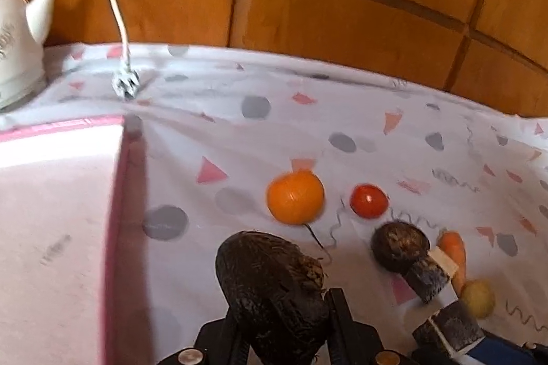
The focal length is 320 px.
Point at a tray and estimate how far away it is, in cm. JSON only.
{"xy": [17, 217], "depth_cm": 17.1}
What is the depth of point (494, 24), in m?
0.42
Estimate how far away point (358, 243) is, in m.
0.23
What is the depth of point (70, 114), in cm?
26.3
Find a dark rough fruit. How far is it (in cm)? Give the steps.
Location: (270, 284)
Opposite edges: (234, 317), (323, 281)
Size in pixels = sqrt((323 - 234)**2 + (317 - 281)**2) = 96 px
True size ~ 3.0 cm
Distance = focal length * true size / size in pixels = 320 * 3.0 / 96 = 10.0 cm
